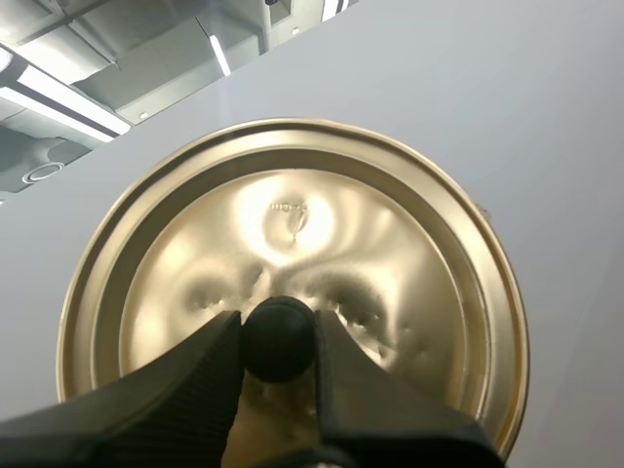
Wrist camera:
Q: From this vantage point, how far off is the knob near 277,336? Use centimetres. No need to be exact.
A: ~12 cm
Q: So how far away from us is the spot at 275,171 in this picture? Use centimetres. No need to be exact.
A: ~16 cm
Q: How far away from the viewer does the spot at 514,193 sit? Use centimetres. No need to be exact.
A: ~44 cm
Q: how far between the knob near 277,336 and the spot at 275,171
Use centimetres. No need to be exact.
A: ~7 cm
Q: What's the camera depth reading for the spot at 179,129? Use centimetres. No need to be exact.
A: ~51 cm
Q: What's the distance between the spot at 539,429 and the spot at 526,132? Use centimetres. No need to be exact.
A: ~36 cm
